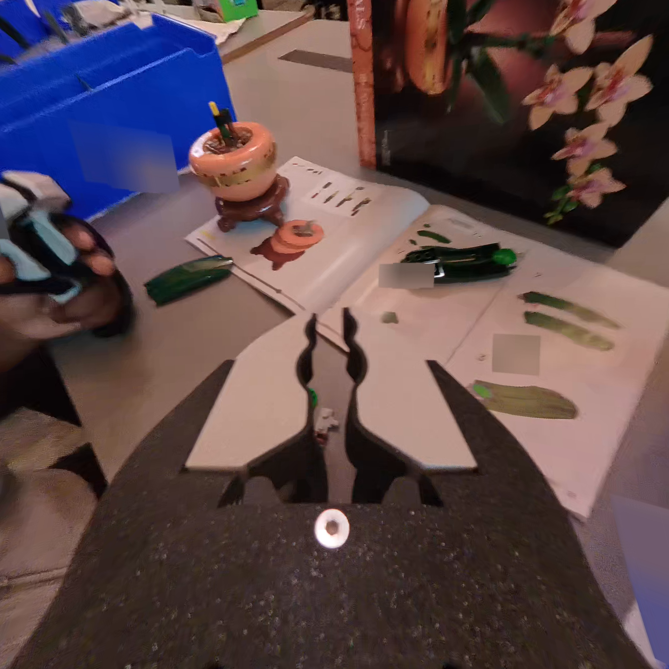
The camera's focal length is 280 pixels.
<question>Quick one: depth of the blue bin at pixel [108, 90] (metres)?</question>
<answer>About 0.289 m.</answer>
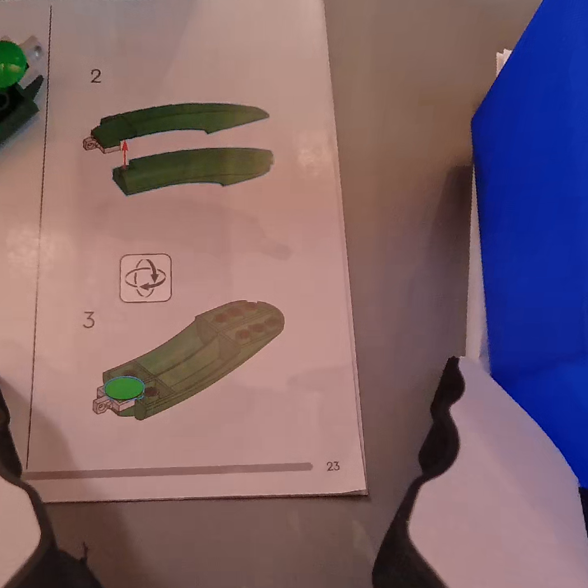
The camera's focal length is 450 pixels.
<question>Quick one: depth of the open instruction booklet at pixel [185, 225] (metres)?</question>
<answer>About 0.149 m.</answer>
